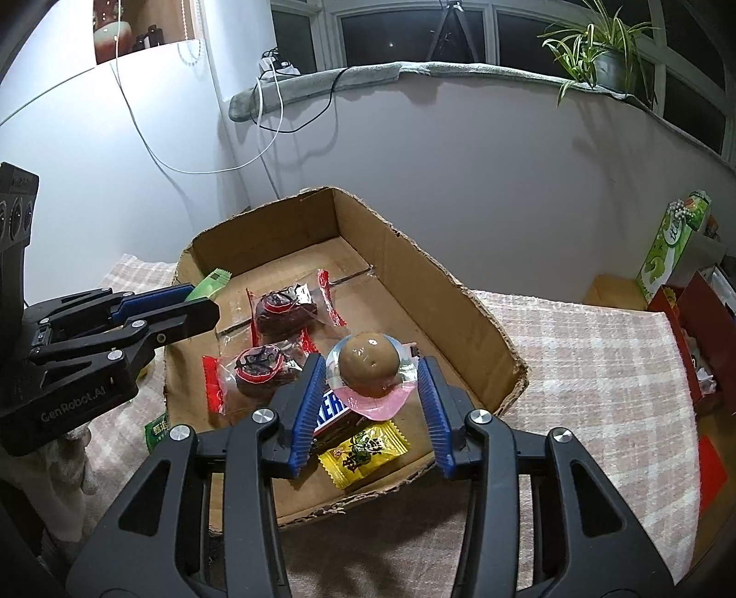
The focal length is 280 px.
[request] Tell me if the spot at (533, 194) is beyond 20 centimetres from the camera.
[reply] Yes
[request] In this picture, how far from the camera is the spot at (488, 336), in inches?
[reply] 5.4 inches
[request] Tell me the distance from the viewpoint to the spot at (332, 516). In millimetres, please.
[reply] 120 millimetres
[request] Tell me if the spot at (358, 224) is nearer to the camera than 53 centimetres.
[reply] Yes
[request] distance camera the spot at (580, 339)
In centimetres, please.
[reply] 17.9 centimetres
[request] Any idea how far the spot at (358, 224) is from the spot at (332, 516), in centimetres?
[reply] 22.9 centimetres
